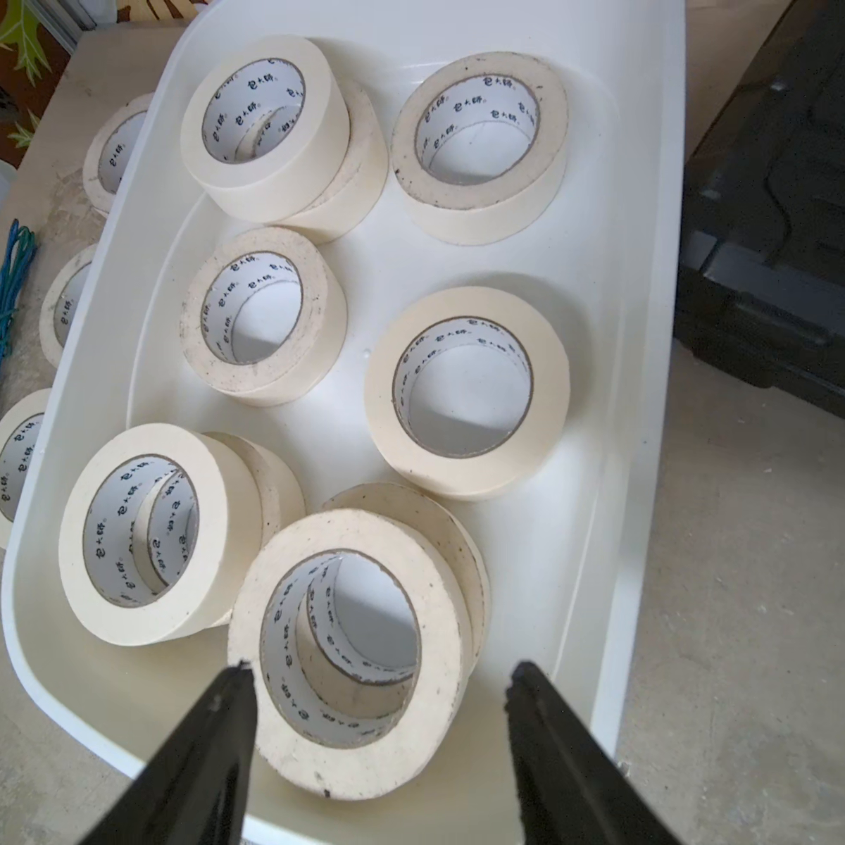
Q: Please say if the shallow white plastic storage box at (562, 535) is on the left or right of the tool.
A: Right.
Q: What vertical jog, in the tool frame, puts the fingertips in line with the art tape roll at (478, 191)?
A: 75 mm up.
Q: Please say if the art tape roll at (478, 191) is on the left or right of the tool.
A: Right.
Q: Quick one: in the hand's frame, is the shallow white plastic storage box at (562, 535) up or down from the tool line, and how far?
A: 84 mm down.
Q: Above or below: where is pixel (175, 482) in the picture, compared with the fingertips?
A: Above.
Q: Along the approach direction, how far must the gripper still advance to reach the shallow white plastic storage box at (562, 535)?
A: Approx. 149 mm.
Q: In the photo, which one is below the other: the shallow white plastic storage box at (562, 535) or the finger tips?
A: The finger tips.
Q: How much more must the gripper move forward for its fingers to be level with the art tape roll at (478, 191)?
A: Approx. 265 mm.
